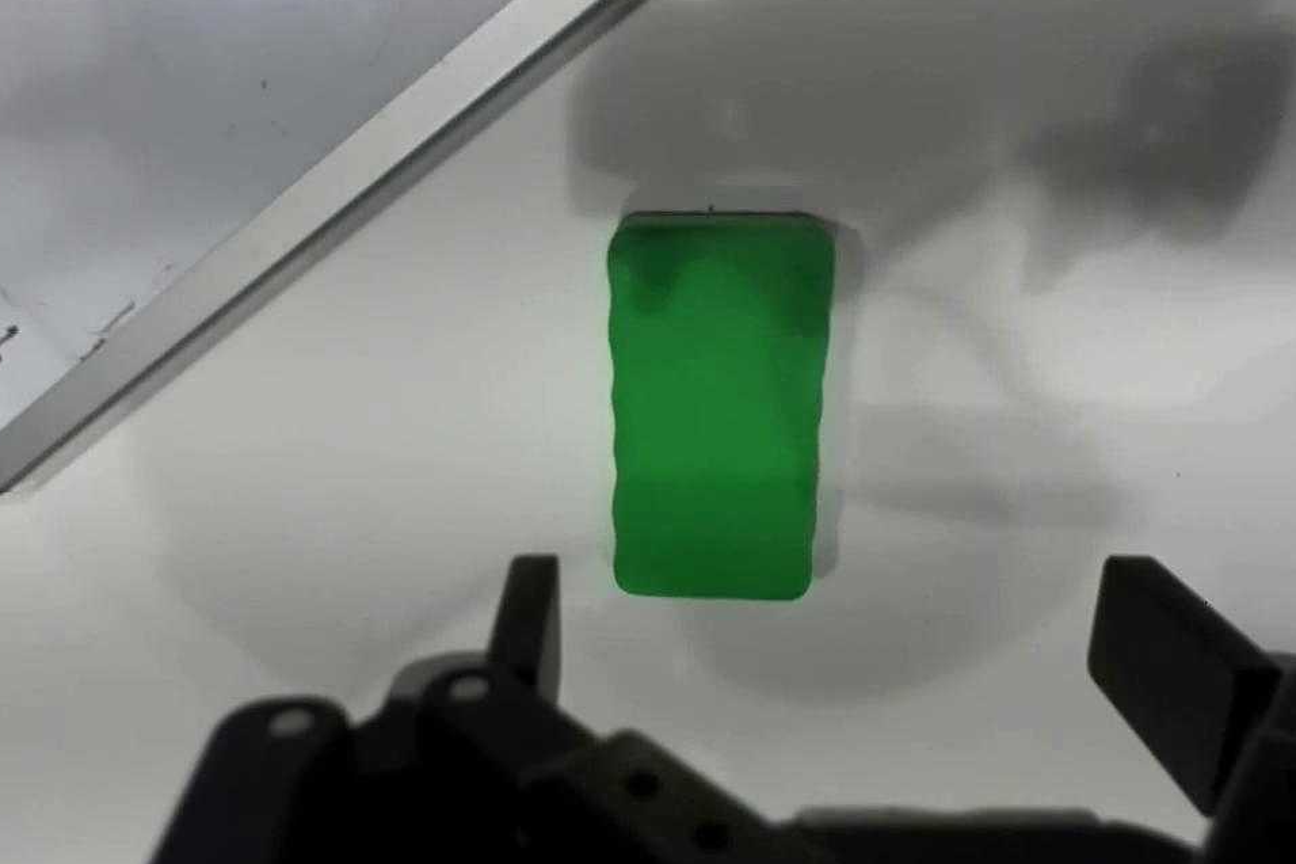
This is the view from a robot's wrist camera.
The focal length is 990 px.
the green board eraser at <721, 277> range from camera	24 cm
the green board eraser at <721, 277> est. width	5 cm
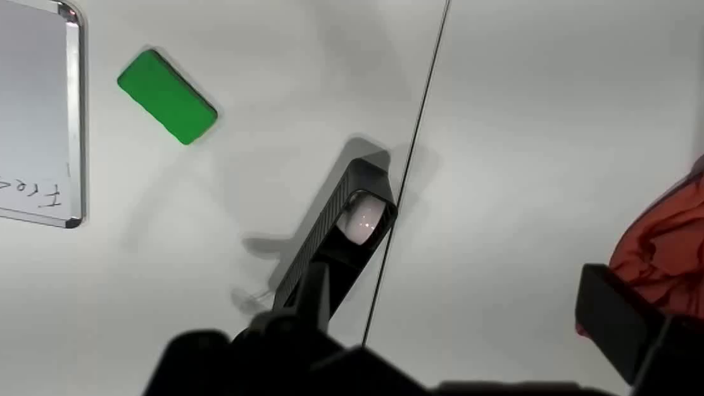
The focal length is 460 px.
the green eraser at <150, 81> range from camera	53 cm
the green eraser at <150, 81> est. width	6 cm
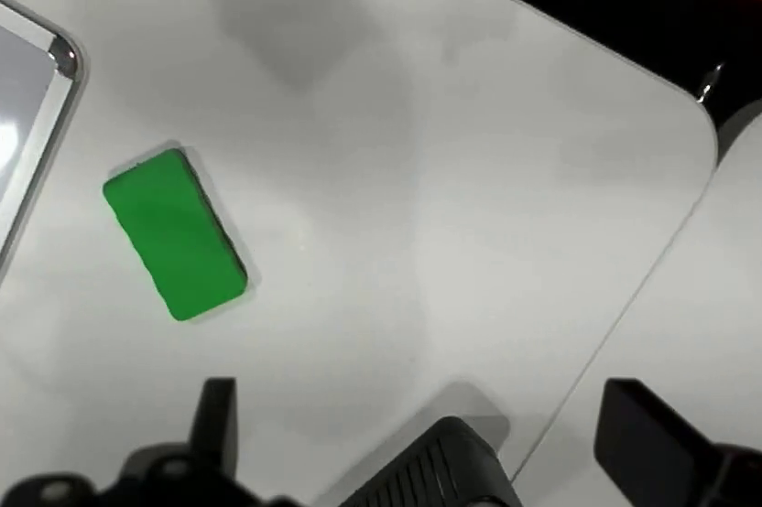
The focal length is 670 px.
the green board eraser at <156, 197> range from camera	43 cm
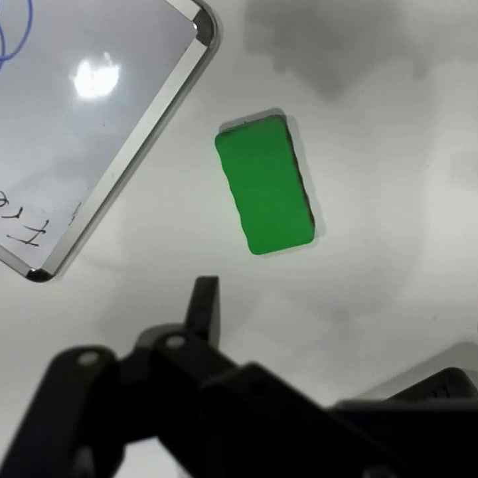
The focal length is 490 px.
the green eraser at <255, 147> range from camera	37 cm
